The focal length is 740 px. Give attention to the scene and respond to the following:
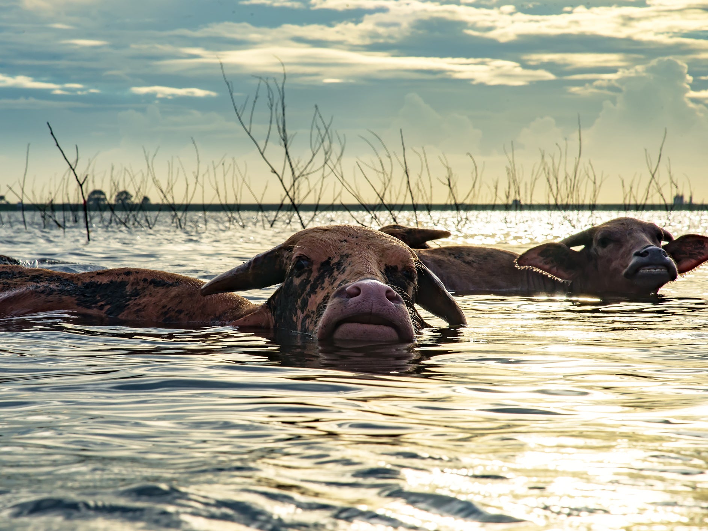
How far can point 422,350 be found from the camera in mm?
4777

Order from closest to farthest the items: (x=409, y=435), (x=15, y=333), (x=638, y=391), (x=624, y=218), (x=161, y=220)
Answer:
1. (x=409, y=435)
2. (x=638, y=391)
3. (x=15, y=333)
4. (x=624, y=218)
5. (x=161, y=220)

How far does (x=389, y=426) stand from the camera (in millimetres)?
2695

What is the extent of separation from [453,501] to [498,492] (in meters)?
0.15

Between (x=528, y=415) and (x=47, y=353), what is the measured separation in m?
2.96

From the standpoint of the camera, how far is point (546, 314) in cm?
740

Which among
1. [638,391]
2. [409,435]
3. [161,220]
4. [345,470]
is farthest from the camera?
[161,220]

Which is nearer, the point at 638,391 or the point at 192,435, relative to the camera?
the point at 192,435

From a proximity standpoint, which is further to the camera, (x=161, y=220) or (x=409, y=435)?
(x=161, y=220)

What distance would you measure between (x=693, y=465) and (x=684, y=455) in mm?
101

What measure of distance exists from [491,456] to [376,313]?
2256mm

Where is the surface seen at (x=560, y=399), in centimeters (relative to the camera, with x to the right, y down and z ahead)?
(91, 59, 328)

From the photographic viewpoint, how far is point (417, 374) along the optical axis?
387 cm

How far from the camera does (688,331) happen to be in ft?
19.1

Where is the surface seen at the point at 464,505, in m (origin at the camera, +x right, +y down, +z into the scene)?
(0.28, 0.61, 1.90)

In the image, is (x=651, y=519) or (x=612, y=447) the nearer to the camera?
(x=651, y=519)

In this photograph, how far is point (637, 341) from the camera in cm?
531

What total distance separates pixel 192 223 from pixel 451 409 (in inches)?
1650

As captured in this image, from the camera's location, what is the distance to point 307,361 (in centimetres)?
427

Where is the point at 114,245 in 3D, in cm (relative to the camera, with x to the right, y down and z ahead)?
(-598, -51, 1858)

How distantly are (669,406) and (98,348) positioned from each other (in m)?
3.36

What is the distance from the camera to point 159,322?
19.9 ft

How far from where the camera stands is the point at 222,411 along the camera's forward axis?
9.77 feet
